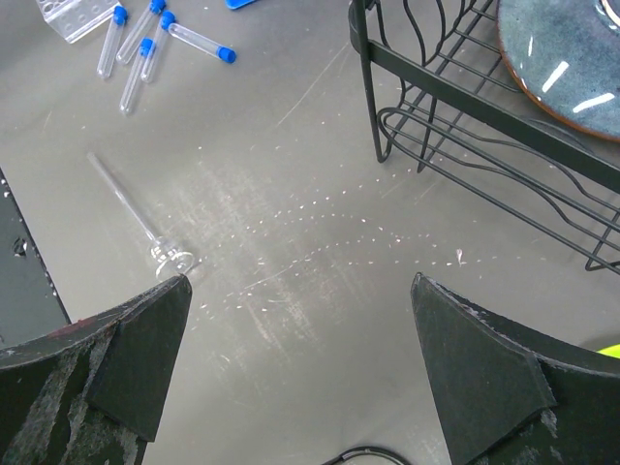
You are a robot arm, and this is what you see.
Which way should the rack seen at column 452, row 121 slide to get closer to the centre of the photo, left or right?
left

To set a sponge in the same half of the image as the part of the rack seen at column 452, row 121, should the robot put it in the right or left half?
right

